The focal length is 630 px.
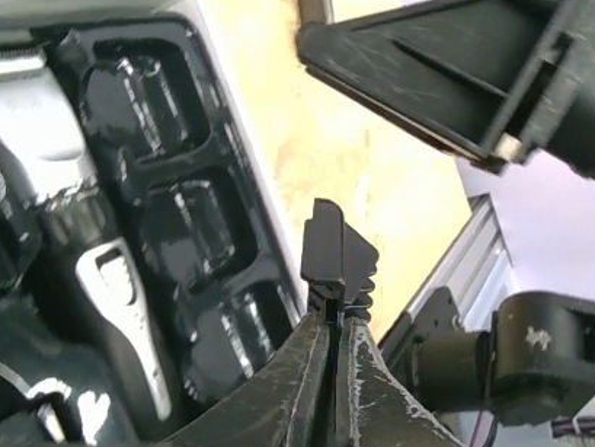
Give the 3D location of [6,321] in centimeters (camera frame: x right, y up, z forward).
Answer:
(-9.4, -3.2, 21.6)

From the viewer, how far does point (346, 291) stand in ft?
0.47

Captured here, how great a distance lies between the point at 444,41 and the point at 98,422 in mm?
186

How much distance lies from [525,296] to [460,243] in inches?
8.31

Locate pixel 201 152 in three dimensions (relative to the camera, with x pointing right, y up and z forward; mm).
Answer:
(-43, 33, 297)

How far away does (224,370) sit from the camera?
11.68 inches

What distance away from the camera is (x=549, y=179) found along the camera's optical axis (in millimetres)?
686

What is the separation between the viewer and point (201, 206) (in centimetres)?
29.6

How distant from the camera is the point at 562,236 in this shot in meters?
0.70

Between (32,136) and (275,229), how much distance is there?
0.12 meters

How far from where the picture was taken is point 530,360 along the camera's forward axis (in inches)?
15.99

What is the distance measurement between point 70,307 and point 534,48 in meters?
0.19

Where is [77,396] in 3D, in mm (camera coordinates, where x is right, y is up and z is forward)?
(-75, -60, 226)

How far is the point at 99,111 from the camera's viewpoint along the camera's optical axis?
258mm

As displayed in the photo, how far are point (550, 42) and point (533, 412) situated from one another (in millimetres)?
288

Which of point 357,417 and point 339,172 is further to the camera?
point 339,172

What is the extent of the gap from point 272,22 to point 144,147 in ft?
0.72

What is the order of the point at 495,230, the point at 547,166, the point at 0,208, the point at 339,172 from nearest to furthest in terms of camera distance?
the point at 0,208, the point at 339,172, the point at 547,166, the point at 495,230

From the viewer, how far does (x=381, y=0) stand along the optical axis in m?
0.61

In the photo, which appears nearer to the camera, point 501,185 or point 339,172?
point 339,172

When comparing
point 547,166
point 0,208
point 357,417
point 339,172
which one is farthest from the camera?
point 547,166

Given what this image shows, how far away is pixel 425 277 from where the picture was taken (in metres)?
0.57

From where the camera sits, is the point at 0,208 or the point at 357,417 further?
the point at 0,208
